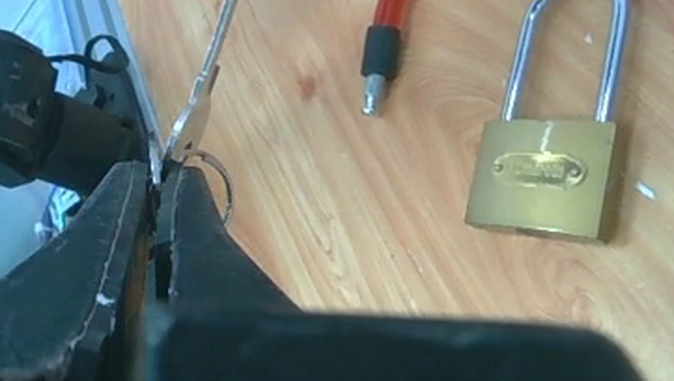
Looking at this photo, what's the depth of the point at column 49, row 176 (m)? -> Approximately 0.524 m.
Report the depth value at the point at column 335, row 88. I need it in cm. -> Approximately 44.7 cm.
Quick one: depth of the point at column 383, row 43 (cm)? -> Approximately 41.1 cm.
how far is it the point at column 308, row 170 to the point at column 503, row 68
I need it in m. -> Approximately 0.119 m.
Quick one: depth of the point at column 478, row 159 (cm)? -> Approximately 36.0 cm.
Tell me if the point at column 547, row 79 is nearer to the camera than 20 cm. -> No.
